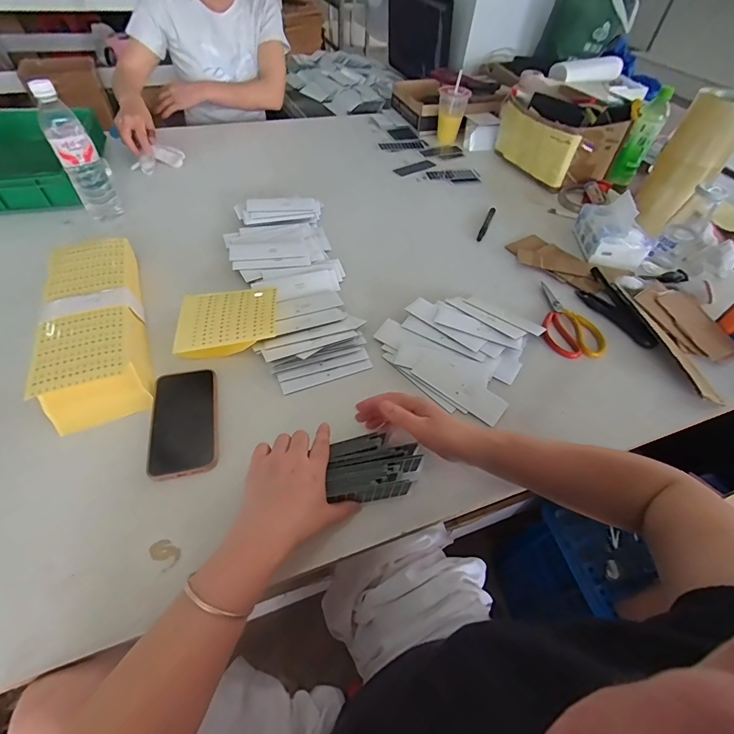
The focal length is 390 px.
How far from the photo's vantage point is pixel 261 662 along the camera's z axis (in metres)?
0.858

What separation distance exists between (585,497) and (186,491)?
0.437 meters

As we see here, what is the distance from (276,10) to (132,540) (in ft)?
4.467

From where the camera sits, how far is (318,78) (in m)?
1.451

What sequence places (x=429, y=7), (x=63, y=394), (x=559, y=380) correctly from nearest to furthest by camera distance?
(x=63, y=394) < (x=559, y=380) < (x=429, y=7)

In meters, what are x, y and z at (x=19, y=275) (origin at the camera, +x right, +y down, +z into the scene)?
(-0.595, -0.157, 0.662)

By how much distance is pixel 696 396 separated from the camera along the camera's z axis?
57.2cm

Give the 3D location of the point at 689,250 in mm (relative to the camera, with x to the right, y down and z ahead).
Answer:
(656, -237, 786)

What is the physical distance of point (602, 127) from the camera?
84.3 cm

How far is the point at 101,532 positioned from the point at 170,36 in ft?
4.038

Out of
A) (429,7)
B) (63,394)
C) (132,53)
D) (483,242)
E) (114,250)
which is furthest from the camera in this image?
(429,7)

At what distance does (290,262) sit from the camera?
0.690 m

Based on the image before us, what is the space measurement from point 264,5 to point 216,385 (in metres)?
1.159

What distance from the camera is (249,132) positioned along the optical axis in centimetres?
100.9

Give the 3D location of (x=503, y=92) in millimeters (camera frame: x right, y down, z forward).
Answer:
(393, -789, 1110)

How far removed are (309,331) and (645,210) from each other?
0.885m

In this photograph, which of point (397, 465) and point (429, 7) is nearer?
point (397, 465)

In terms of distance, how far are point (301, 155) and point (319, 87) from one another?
1.781 feet

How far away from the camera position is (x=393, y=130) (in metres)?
1.136

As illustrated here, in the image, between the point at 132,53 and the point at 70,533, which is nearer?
the point at 70,533

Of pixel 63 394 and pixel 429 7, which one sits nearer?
pixel 63 394

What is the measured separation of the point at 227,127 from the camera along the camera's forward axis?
97.6 cm

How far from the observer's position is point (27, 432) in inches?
18.65
